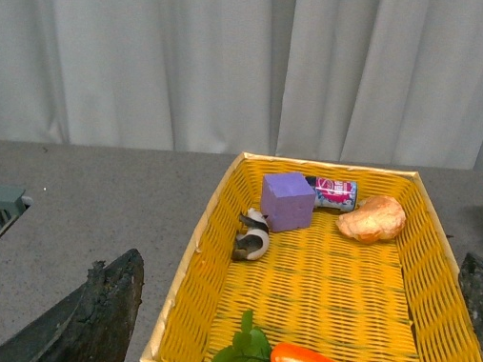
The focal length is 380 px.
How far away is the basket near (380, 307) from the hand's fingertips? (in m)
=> About 0.373 meters straight-line.
